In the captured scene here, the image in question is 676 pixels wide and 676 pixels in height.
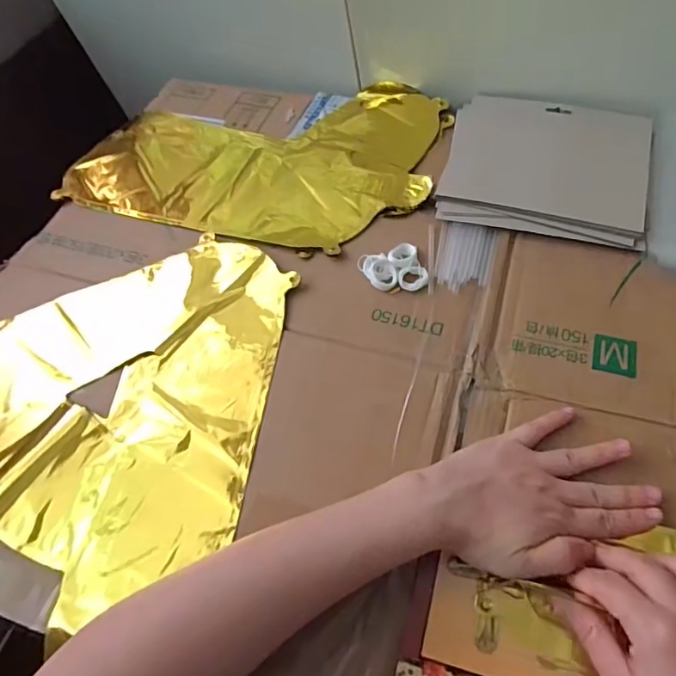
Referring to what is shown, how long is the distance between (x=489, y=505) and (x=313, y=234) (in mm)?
298

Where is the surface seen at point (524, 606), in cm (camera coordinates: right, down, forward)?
(12.0, 17.0, 33.2)

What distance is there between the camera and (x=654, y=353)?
0.39 m

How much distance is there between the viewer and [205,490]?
1.328 ft

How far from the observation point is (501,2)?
62.9cm

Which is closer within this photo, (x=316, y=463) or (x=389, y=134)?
(x=316, y=463)

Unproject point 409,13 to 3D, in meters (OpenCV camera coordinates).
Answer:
(0.097, -0.441, 0.646)

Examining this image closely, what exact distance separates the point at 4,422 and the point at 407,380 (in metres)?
0.34

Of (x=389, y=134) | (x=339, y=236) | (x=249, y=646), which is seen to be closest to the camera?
(x=249, y=646)

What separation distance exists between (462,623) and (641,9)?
698mm

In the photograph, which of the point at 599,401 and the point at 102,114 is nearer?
the point at 599,401

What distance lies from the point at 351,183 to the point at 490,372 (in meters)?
0.25

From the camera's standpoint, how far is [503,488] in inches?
13.01

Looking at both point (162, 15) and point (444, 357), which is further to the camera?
point (162, 15)

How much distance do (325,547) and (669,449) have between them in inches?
10.02

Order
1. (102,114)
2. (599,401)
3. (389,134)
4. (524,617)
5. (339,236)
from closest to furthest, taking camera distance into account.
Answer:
(524,617)
(599,401)
(339,236)
(389,134)
(102,114)

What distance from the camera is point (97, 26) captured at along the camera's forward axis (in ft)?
2.69

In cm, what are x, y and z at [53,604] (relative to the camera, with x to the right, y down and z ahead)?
(-18.9, 17.8, 39.2)

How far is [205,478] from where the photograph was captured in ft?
1.34

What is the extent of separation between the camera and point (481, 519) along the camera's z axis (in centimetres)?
31.7

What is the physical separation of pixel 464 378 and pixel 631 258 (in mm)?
192

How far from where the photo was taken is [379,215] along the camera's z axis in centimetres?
50.2

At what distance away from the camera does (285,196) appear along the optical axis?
0.54 metres
